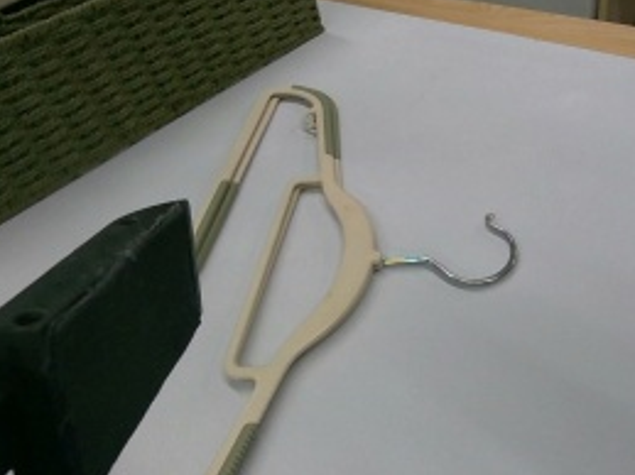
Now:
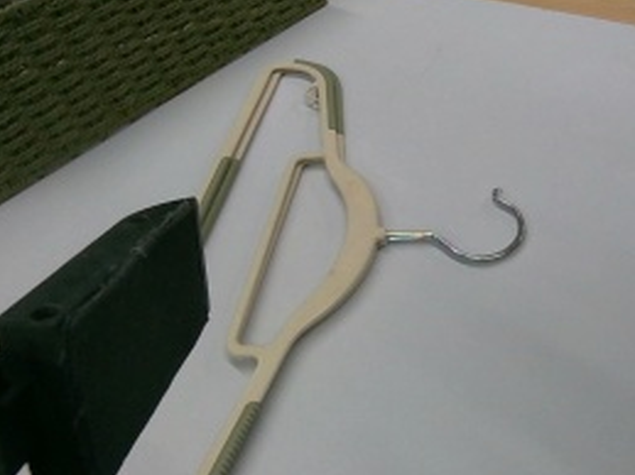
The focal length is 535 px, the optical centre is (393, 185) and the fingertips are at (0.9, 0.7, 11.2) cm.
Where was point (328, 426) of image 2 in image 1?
[325, 446]
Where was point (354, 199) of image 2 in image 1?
[350, 223]
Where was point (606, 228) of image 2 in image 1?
[597, 253]
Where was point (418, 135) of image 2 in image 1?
[412, 161]
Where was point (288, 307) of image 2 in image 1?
[285, 328]
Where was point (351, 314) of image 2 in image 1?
[348, 336]
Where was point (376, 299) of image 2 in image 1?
[372, 322]
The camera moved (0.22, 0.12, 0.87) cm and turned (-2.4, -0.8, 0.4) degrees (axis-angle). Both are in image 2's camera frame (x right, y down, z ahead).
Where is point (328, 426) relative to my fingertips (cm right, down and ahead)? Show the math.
In image 1: (325, 446)
Lens distortion: small
Without the rotation = (325, 446) rotated by (2.4, 0.8, -0.4) degrees = (336, 419)
Disparity in x = 336 - 328 = 8 px, too small to triangulate
Estimated depth ≈ 23.4 cm
Right of the camera = (x - centre x) · depth / focal length = (328 - 393) · 23.4 / 535 = -2.8 cm
Down from the camera = (y - centre y) · depth / focal length = (426 - 185) · 23.4 / 535 = 10.5 cm
From the fingertips = (right, down, depth) - fingertips = (-2.8, 10.5, 23.4) - (0.9, 0.7, 11.2) = (-3.7, 9.8, 12.2) cm
Between the fingers? no
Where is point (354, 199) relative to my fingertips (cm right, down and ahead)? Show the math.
In image 1: (350, 223)
Lens distortion: small
Without the rotation = (350, 223) rotated by (2.4, 0.8, -0.4) degrees = (358, 201)
Disparity in x = 358 - 354 = 4 px, too small to triangulate
Estimated depth ≈ 33.3 cm
Right of the camera = (x - centre x) · depth / focal length = (354 - 393) · 33.3 / 535 = -2.4 cm
Down from the camera = (y - centre y) · depth / focal length = (199 - 185) · 33.3 / 535 = 0.9 cm
From the fingertips = (right, down, depth) - fingertips = (-2.4, 0.9, 33.3) - (0.9, 0.7, 11.2) = (-3.3, 0.2, 22.1) cm
Between the fingers? no
